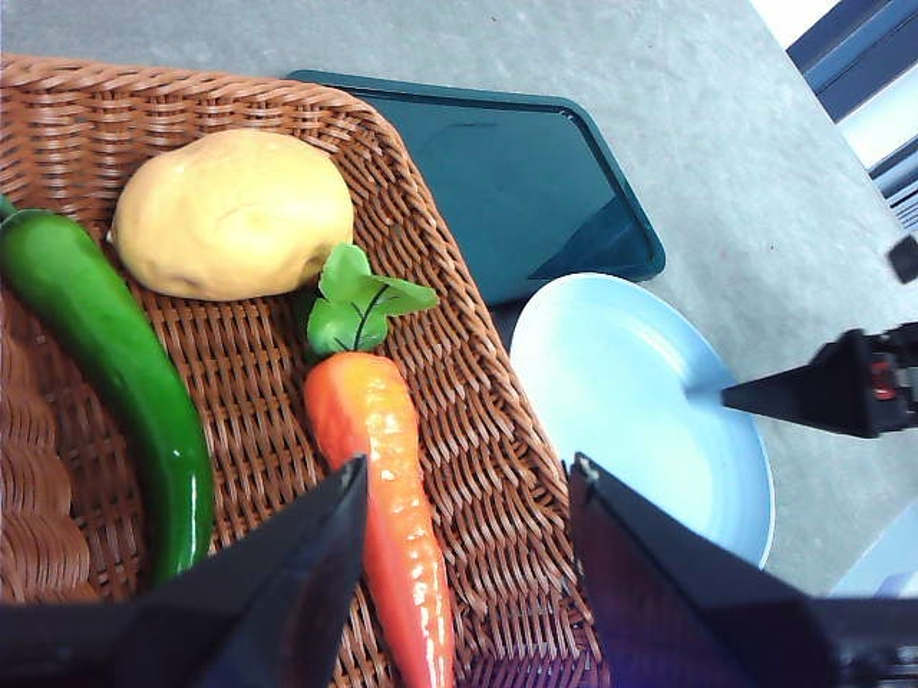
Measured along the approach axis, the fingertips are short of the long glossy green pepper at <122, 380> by 8.6cm.
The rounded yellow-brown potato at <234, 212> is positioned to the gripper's left.
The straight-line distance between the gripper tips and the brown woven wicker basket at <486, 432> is 14.3cm.
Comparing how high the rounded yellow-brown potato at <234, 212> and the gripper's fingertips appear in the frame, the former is higher.
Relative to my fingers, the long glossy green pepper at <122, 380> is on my left.
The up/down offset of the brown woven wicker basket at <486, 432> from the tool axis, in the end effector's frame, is 5.9cm down.
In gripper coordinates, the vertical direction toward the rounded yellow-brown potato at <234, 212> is up.
